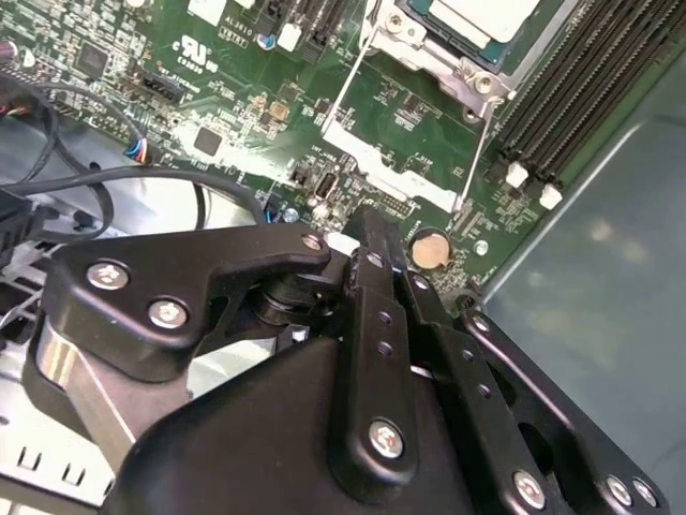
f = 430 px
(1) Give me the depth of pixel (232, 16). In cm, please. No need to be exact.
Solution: 18 cm
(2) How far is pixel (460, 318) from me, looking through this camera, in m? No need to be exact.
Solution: 0.12 m
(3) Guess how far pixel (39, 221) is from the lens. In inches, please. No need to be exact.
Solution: 7 in
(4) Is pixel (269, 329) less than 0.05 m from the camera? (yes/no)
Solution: no
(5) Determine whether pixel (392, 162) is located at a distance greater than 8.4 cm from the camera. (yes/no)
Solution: yes
